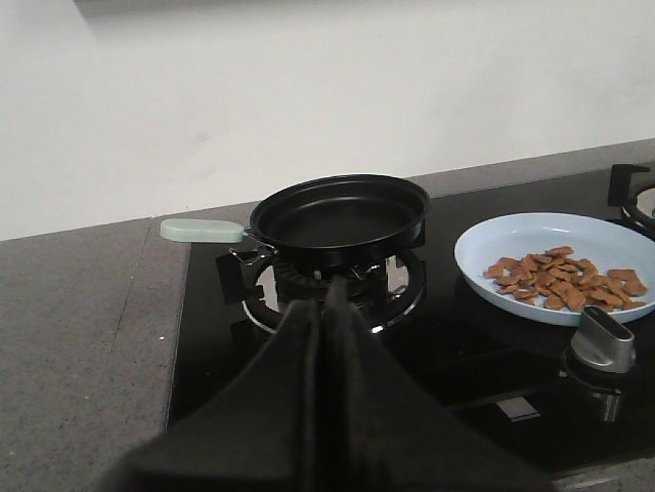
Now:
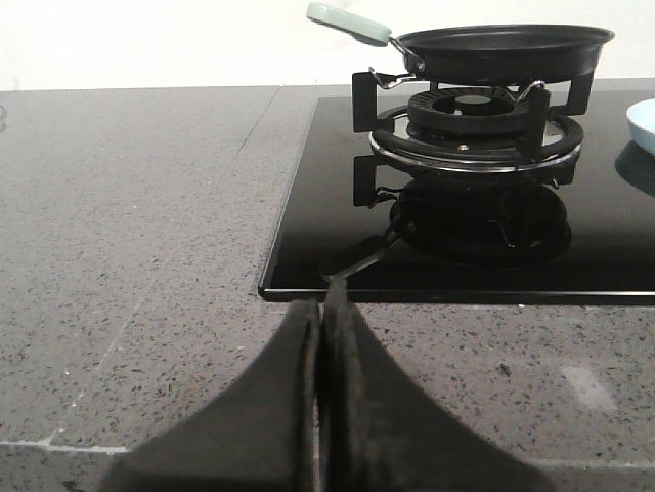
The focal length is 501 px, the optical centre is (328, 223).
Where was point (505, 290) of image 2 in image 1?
out of view
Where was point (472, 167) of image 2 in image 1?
hidden
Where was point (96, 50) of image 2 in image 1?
out of view
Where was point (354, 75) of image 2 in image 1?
[218, 259]
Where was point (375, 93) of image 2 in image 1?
[239, 270]
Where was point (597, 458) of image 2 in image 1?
out of view
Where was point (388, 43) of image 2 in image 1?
[242, 241]
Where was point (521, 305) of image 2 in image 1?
out of view
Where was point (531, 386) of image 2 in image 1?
out of view
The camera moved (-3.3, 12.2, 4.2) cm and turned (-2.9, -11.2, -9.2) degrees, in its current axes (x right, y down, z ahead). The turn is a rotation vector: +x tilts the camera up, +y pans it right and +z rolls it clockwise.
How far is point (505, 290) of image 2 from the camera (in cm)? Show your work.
Match in image 1: out of view, so can't triangulate
Estimated depth ≈ 24.6 cm
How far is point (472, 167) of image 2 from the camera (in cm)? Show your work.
Match in image 1: hidden, so can't triangulate
Estimated depth ≈ 37.4 cm
